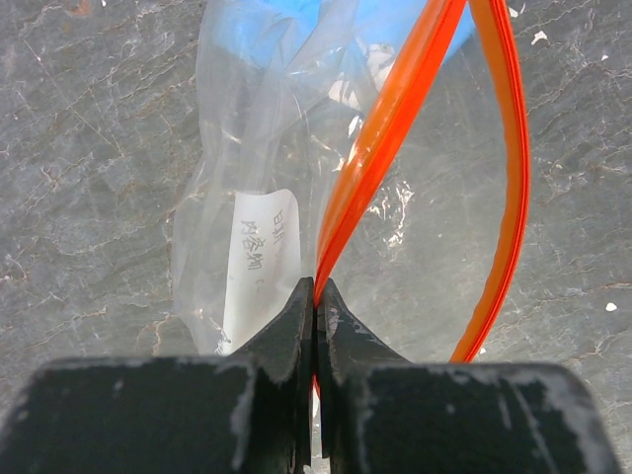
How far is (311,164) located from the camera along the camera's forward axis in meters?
0.30

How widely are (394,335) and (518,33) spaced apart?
0.785ft

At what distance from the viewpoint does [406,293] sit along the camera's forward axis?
0.986 feet

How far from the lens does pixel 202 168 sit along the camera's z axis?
12.15 inches

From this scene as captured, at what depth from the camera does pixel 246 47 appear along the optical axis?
293 millimetres

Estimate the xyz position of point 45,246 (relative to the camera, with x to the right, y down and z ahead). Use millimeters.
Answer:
(-243, 9, 335)

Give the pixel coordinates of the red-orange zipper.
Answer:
(380, 158)

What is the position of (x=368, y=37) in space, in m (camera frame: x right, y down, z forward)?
(0.034, -0.145, 0.278)

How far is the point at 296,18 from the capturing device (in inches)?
11.23

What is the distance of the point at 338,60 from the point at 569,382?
0.951 ft

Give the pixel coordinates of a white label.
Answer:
[262, 257]

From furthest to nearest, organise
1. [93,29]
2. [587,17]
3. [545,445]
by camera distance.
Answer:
1. [93,29]
2. [587,17]
3. [545,445]

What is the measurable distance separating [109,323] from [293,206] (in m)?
0.20

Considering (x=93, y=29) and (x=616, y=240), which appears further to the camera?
(x=93, y=29)

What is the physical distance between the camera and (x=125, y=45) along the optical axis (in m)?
0.30

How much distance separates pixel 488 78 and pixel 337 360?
270mm

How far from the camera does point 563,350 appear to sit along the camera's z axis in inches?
11.45

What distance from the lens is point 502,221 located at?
28.5 cm

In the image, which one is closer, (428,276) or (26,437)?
(26,437)

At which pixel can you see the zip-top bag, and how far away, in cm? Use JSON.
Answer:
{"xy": [237, 188], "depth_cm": 30.7}
